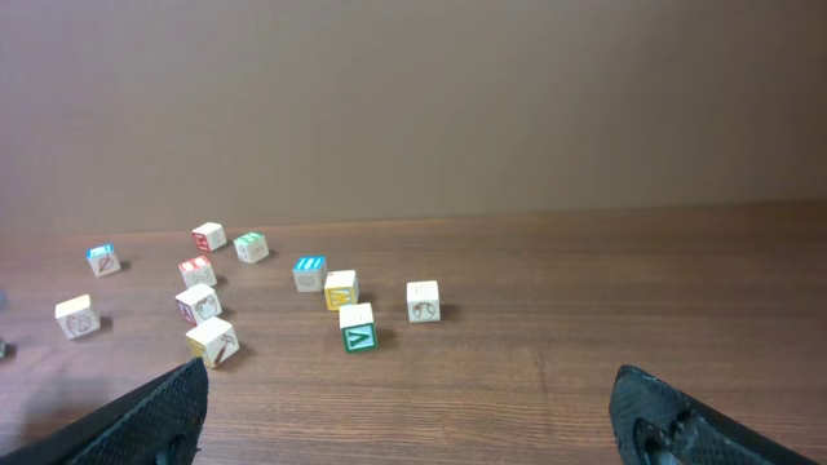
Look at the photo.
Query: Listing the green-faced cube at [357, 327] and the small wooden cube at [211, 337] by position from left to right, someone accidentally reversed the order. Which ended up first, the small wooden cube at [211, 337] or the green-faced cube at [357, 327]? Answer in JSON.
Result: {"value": "the green-faced cube"}
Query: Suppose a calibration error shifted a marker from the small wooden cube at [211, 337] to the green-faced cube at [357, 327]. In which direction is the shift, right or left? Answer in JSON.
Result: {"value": "right"}
